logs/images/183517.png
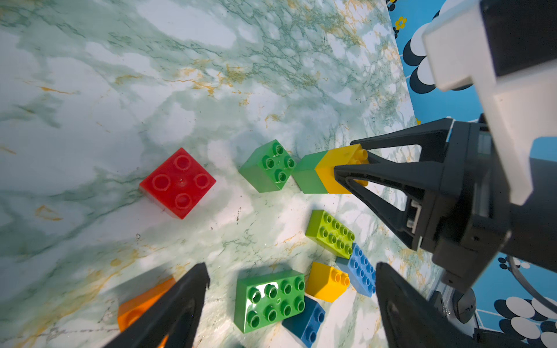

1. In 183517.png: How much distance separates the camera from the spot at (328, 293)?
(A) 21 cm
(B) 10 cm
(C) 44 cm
(A)
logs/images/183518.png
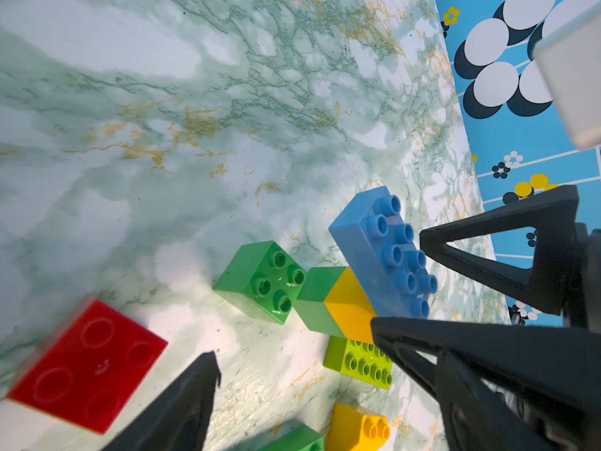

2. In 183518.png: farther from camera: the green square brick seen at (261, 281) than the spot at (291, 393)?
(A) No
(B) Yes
(A)
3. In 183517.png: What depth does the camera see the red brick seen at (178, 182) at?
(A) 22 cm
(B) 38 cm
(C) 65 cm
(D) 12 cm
(D)
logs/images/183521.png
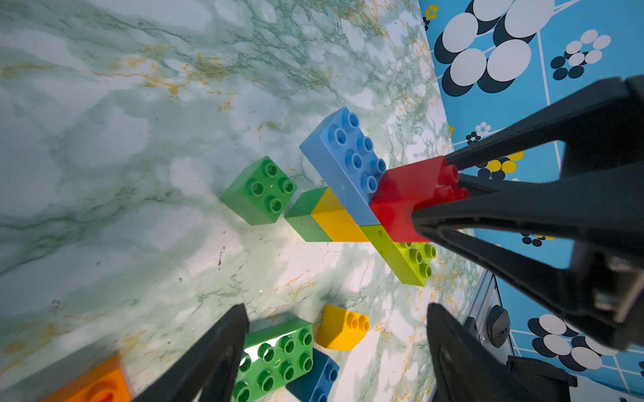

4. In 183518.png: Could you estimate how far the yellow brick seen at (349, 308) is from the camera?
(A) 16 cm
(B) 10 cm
(A)
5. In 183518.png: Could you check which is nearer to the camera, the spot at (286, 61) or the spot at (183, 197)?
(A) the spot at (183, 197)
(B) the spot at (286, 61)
(A)
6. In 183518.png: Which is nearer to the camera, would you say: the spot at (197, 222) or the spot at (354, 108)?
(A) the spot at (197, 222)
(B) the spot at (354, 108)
(A)
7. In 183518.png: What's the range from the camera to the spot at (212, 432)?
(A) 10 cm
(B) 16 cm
(B)
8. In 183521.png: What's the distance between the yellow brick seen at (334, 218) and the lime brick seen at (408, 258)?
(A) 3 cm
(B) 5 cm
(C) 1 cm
(B)
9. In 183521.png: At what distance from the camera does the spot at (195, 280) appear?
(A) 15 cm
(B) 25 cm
(A)
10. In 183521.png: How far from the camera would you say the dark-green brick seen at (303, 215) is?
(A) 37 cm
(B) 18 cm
(B)
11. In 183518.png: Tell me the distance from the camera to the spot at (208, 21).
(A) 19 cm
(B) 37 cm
(A)
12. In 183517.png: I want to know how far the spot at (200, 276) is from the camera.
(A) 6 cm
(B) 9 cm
(B)
